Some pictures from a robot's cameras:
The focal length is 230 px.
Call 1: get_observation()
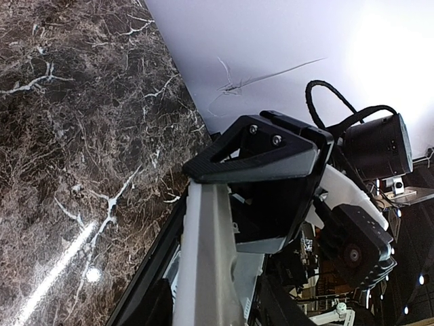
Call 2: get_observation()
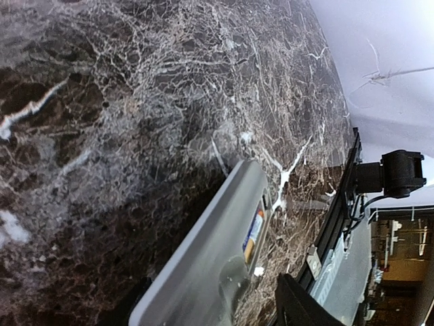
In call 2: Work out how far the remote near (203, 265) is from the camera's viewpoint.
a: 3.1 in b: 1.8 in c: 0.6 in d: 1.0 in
a: 3.1 in

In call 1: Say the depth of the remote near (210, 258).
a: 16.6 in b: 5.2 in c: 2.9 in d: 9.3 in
c: 2.9 in

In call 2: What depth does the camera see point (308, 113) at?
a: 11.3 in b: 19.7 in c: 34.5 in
a: 11.3 in

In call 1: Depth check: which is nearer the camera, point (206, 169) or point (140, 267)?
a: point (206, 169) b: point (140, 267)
a: point (206, 169)

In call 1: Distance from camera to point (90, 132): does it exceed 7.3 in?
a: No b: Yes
b: Yes

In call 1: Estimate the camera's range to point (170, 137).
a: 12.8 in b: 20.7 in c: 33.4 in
b: 20.7 in

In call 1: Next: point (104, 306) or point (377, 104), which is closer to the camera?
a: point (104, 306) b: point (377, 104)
a: point (104, 306)

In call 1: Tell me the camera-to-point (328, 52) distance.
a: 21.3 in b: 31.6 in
a: 21.3 in

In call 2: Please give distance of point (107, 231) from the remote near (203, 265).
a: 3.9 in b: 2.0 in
b: 2.0 in

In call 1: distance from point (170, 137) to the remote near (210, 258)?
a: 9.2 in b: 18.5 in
b: 18.5 in

